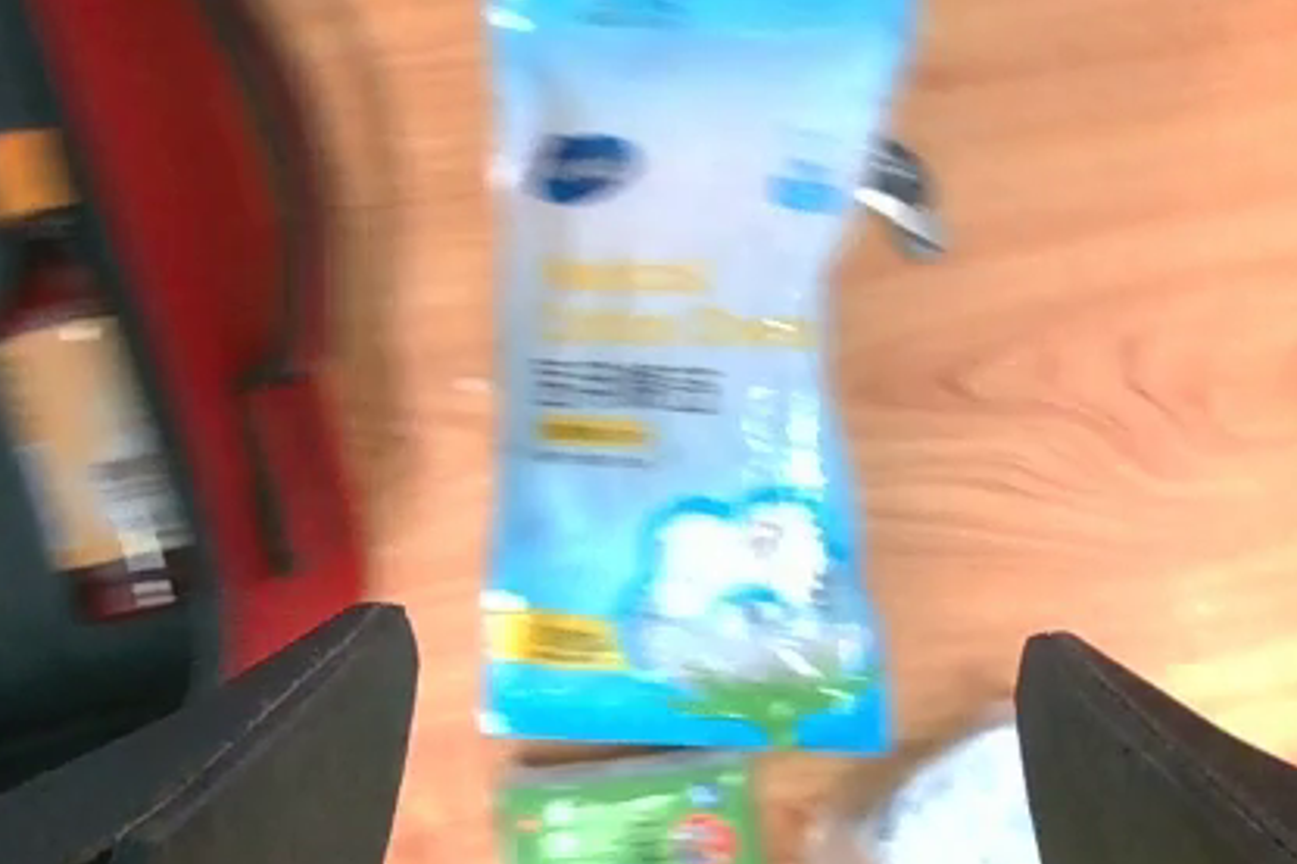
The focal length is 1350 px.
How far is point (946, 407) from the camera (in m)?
0.309
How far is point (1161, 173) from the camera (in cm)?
30.1
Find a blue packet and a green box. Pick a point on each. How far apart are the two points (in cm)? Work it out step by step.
Blue packet: pixel (696, 73), depth ≈ 28.6 cm
Green box: pixel (631, 837), depth ≈ 30.2 cm
Difference in the image plane ≈ 16.7 cm
Depth difference = 30.2 − 28.6 = 1.6 cm
Total distance = √(difference in the image plane² + depth difference²) = √(16.7² + 1.6²) = 16.8 cm
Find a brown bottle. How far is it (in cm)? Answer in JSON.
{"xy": [54, 354], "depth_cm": 26.2}
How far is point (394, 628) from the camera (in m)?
0.144
